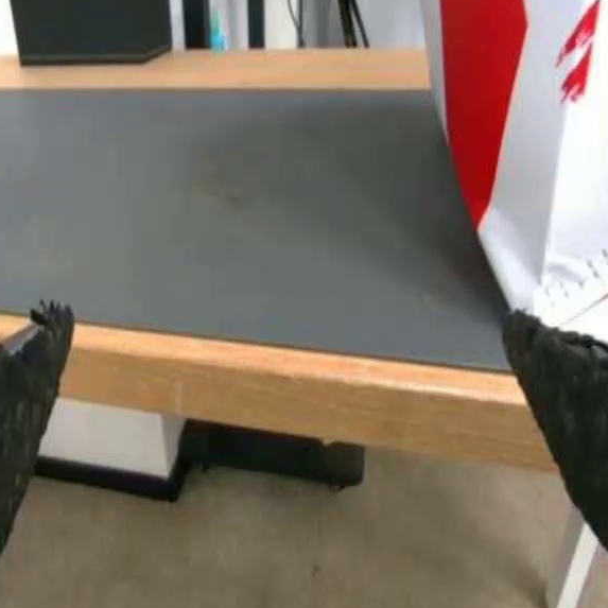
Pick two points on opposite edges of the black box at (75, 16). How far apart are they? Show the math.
True size ≈ 22.4 cm
Opposite edges: (13, 21), (169, 11)
Size in the image = √((169 − 13)² + (21 − 11)²) = 156 px
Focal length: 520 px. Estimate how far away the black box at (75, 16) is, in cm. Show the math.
Depth = focal length × true size / size in the image = 520 × 22.4 / 156 = 74.7 cm
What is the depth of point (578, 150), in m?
0.19
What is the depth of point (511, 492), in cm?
119.2
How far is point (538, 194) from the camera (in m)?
0.20
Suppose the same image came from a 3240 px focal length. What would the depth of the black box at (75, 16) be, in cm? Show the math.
Depth = focal length × true size / size in the image = 3240 × 22.4 / 156 = 465.2 cm
